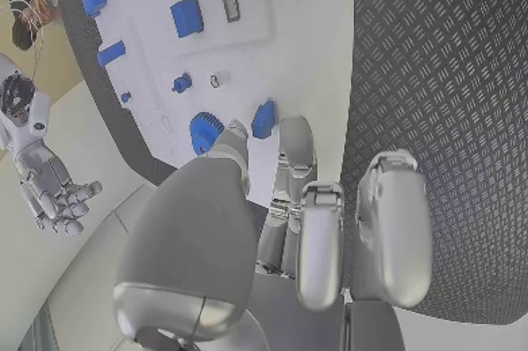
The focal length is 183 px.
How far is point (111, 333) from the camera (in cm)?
68.0
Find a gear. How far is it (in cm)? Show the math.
Location: (206, 131)
Opposite edges: (193, 146), (213, 115)
Size in pixels = √((213 - 193)² + (146 - 115)²) = 37 px
Real size ≈ 3.9 cm
Distance = focal length · real size / size in pixels = 183 · 3.9 / 37 = 19.3 cm
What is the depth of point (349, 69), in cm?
9.2
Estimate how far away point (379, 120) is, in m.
0.094
